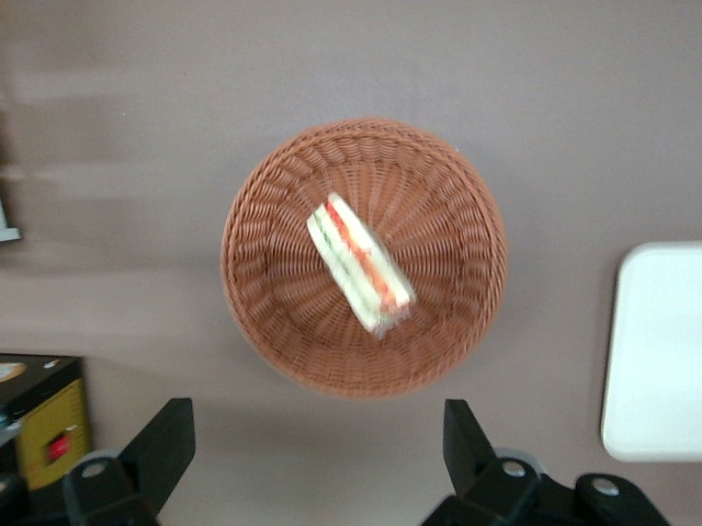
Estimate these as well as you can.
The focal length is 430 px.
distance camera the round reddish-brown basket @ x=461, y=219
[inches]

18.1 inches, roughly.

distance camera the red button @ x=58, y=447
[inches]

18.9 inches, roughly.

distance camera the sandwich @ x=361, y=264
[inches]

15.5 inches, roughly.

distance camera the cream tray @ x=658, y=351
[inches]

19.8 inches, roughly.

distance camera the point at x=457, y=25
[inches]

17.3 inches, roughly.

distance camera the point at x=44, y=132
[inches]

18.6 inches, roughly.

